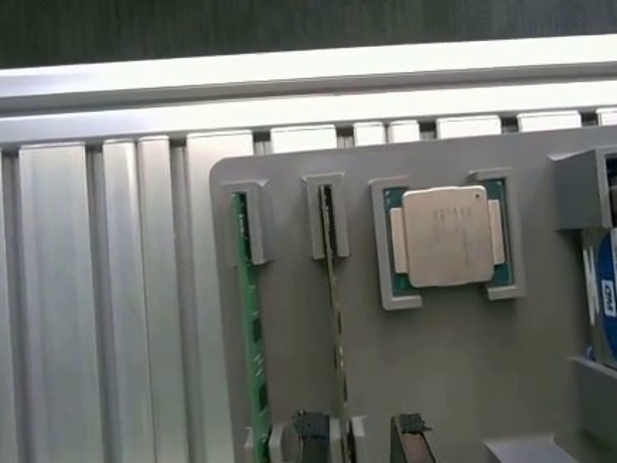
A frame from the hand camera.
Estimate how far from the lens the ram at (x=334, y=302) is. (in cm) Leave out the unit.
24.8
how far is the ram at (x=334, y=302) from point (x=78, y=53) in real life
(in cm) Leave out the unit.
103.6
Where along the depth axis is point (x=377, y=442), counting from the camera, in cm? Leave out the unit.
25.3
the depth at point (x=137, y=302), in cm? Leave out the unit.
26.6
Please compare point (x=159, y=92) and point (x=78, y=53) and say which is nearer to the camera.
point (x=159, y=92)
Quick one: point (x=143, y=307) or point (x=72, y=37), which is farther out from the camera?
point (x=72, y=37)
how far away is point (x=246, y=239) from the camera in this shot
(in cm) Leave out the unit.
23.8
